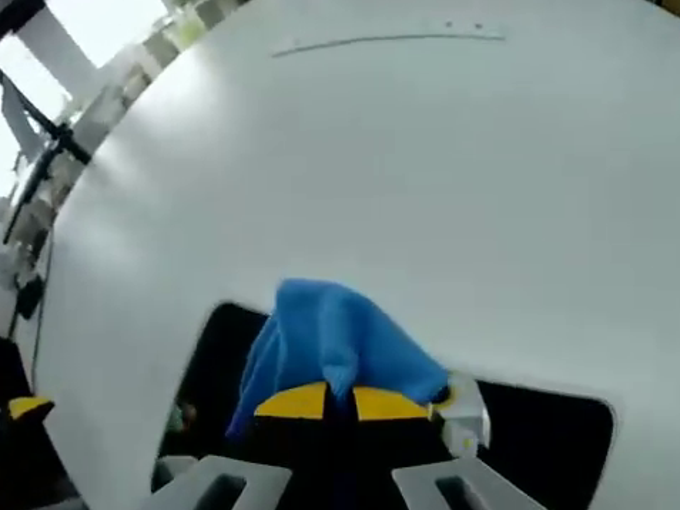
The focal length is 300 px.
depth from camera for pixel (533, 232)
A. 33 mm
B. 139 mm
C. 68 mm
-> B. 139 mm
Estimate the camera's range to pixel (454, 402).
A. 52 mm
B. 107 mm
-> B. 107 mm
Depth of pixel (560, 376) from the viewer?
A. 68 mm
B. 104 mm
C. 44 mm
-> B. 104 mm
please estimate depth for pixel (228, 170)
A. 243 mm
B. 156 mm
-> A. 243 mm
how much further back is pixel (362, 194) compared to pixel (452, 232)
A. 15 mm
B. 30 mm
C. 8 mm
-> B. 30 mm
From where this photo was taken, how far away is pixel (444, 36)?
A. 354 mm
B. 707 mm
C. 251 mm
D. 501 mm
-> C. 251 mm
